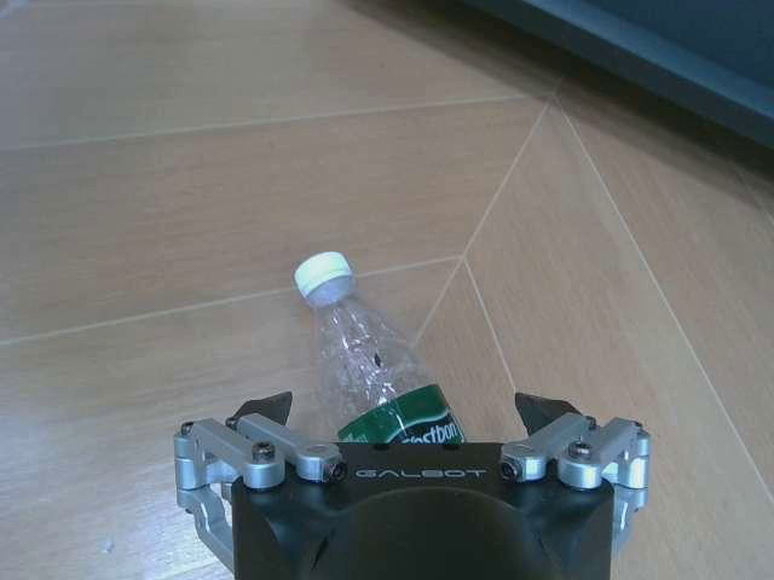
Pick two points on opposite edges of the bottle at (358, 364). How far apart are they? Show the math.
Real size ≈ 5.4 cm
Opposite edges: (321, 386), (404, 339)
Size in pixels = √((404 − 321)² + (386 − 339)²) = 95 px
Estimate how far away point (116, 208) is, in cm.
31.2
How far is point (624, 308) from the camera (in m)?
0.341
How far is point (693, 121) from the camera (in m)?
0.438
